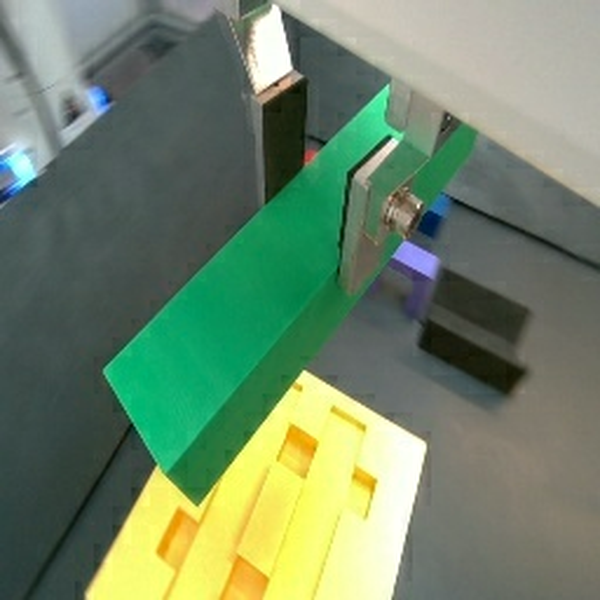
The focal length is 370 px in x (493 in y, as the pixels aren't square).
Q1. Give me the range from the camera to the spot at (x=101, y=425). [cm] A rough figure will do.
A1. The spot at (x=101, y=425) sits about 40 centimeters away.

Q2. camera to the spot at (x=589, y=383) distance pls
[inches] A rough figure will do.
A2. Roughly 18 inches from the viewpoint.

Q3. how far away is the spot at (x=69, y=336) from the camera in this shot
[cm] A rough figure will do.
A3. Its depth is about 38 centimeters.

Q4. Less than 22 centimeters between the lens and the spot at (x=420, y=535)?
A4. No.

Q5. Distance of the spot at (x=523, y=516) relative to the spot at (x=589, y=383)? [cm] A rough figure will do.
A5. Straight line: 17 centimeters.

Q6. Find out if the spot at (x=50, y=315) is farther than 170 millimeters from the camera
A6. Yes.

